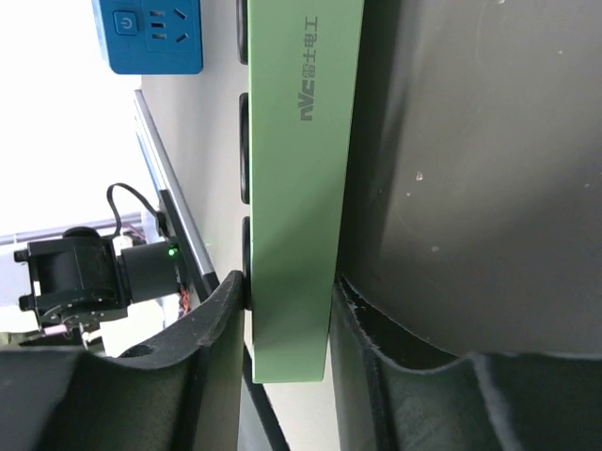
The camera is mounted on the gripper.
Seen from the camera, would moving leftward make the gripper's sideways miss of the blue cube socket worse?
No
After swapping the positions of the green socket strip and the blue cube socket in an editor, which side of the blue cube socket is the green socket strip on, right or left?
Left
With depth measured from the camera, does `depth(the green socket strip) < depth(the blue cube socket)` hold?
Yes
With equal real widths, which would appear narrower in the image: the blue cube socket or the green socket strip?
The blue cube socket
